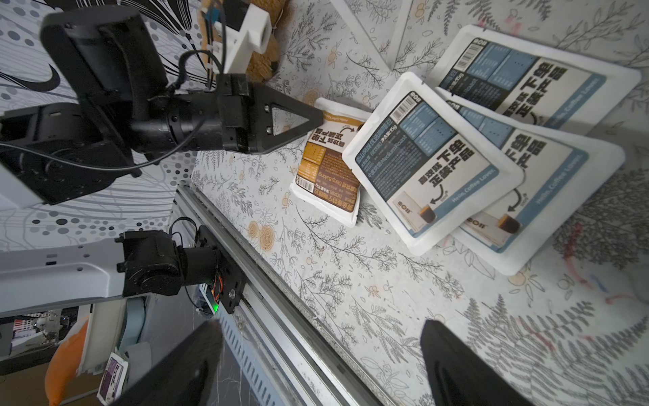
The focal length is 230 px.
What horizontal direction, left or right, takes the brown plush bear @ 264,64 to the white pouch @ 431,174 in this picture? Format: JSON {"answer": "right"}
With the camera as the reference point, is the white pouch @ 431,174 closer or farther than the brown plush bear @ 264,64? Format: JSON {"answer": "closer"}
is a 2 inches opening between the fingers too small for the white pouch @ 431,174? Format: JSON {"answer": true}
